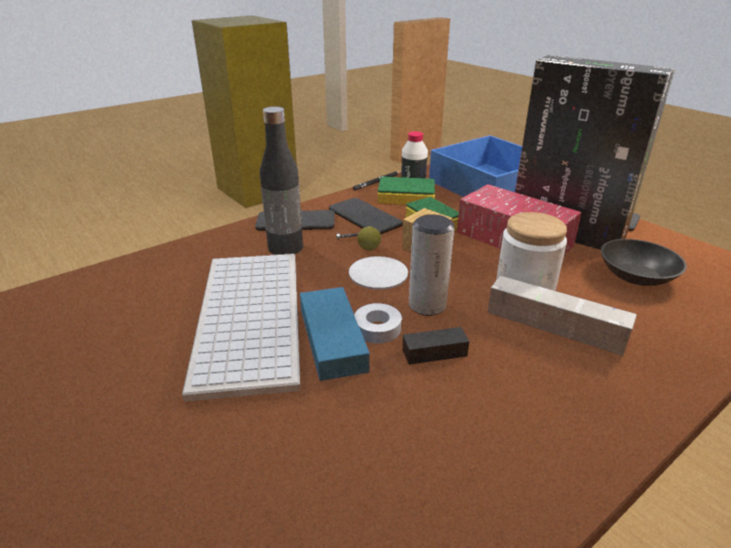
| sensor-to-sponge at pixel column 404, row 190 distance | 1.039 m |
| the phone at pixel column 365, row 216 to the sponge at pixel column 404, row 190 dist | 0.105 m |
| the bottle at pixel column 414, row 157 distance from viewpoint | 1.075 m |
